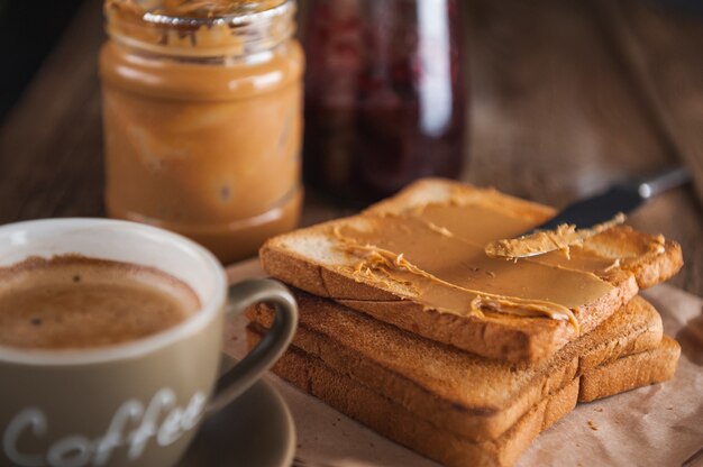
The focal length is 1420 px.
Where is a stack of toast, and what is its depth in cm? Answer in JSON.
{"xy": [466, 320], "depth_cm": 45.0}
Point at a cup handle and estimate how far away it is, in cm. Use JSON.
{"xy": [265, 345], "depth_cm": 42.6}
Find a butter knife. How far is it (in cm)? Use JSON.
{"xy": [589, 216], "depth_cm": 54.0}
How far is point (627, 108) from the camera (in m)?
0.776
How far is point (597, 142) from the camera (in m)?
0.732
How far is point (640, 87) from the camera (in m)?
0.802
